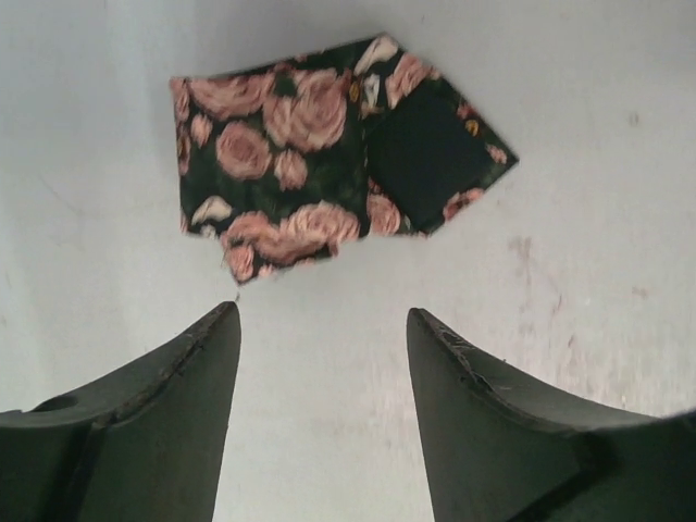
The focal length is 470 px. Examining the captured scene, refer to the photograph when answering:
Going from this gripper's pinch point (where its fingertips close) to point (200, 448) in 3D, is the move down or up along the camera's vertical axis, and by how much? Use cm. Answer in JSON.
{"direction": "down", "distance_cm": 2.4}

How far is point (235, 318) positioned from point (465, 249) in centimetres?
13.0

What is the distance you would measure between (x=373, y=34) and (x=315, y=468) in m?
0.240

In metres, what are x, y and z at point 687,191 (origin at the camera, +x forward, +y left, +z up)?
(0.206, -0.146, 0.030)

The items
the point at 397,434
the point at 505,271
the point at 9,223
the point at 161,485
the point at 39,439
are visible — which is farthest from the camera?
the point at 9,223

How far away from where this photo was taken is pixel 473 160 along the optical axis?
217mm

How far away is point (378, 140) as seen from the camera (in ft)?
0.724

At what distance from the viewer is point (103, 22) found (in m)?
0.244

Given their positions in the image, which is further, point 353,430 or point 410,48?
point 353,430

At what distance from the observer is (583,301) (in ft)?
0.739

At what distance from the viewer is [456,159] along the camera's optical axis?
218mm

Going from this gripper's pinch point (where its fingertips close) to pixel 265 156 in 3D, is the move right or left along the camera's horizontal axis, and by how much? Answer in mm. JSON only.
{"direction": "left", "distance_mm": 22}

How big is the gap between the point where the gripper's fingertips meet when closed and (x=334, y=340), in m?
0.111

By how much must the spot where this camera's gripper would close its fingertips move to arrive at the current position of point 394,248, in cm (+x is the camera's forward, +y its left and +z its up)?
(8.9, -3.3, 2.4)

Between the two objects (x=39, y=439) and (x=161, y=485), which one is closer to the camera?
(x=39, y=439)

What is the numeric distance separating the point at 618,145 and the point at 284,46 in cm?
16.0

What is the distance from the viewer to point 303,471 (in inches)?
11.05

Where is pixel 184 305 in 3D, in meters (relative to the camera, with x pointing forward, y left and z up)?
(0.272, 0.097, -0.026)

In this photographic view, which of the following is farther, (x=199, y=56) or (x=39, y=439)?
(x=199, y=56)

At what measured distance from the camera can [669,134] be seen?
20.3 cm

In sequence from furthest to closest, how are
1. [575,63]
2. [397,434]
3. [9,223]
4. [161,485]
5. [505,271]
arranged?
[9,223] → [397,434] → [505,271] → [575,63] → [161,485]

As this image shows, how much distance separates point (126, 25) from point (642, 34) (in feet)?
0.803

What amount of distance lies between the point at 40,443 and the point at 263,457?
26.1 cm

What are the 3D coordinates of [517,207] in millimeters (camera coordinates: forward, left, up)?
(222, -79, 25)

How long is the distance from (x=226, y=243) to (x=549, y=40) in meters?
0.166

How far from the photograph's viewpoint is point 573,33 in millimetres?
201

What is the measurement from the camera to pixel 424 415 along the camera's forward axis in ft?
0.397
